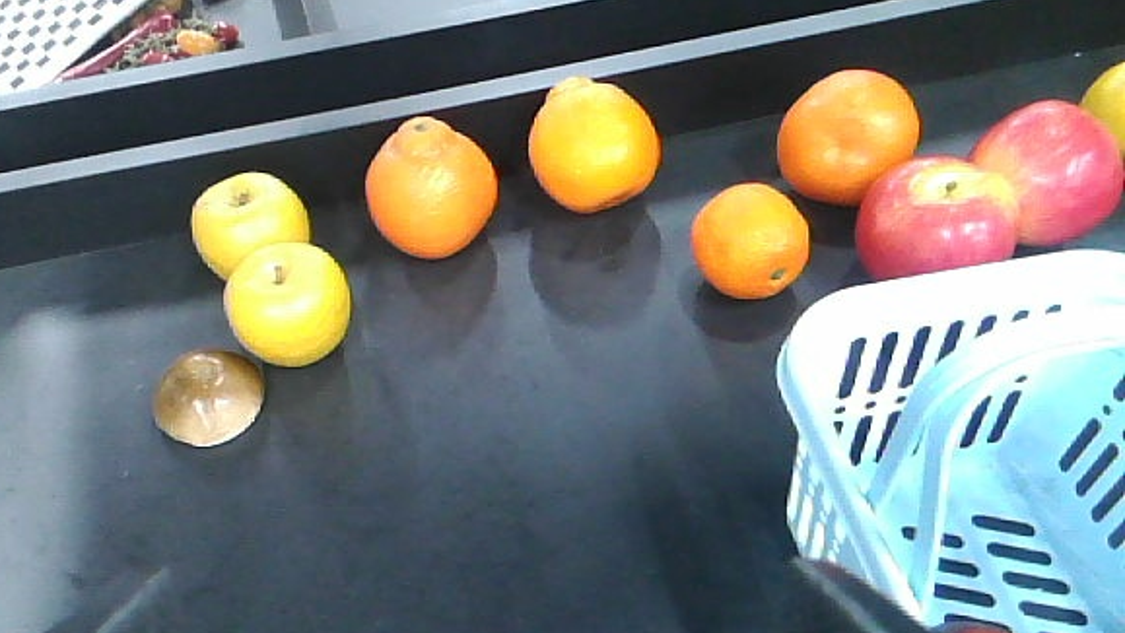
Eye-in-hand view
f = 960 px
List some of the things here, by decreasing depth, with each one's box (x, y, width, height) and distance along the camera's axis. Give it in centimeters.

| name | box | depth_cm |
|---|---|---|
| orange fruit | [175, 29, 47, 27] | 87.5 |
| orange fruit | [528, 76, 133, 138] | 66.9 |
| yellow apple | [190, 171, 121, 109] | 66.5 |
| orange fruit | [365, 117, 134, 143] | 66.1 |
| orange fruit | [777, 70, 144, 136] | 65.7 |
| brown mushroom | [153, 348, 111, 99] | 62.3 |
| orange fruit | [692, 183, 118, 116] | 62.0 |
| yellow apple | [223, 243, 129, 124] | 61.5 |
| red apple | [970, 99, 155, 148] | 60.9 |
| red apple | [855, 155, 163, 125] | 59.2 |

